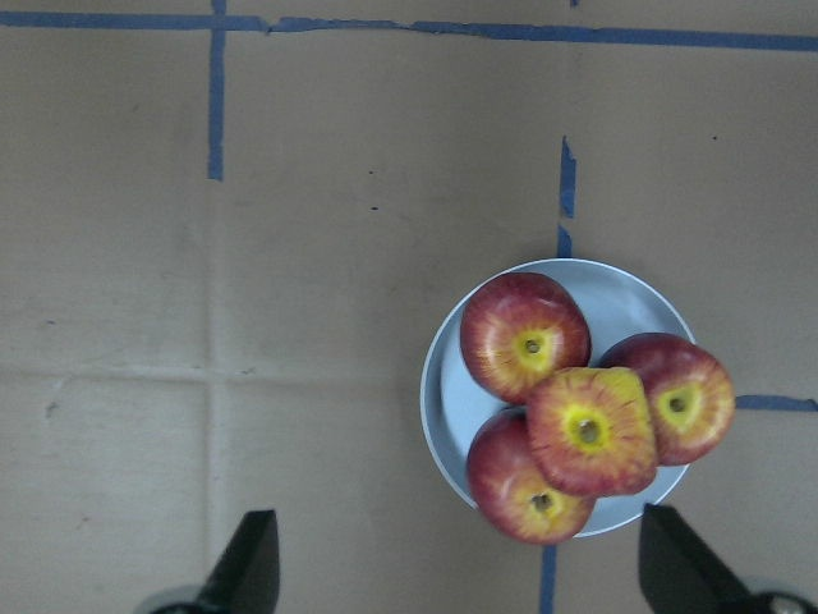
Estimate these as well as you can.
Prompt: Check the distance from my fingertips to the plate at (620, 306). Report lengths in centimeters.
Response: 26.5 cm

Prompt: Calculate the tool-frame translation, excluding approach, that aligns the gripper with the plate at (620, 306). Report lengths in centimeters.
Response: Right 12.2 cm and up 3.6 cm

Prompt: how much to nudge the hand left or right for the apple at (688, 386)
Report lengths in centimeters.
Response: Right 14.0 cm

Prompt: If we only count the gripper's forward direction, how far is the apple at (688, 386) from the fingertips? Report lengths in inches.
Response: 6.7 in

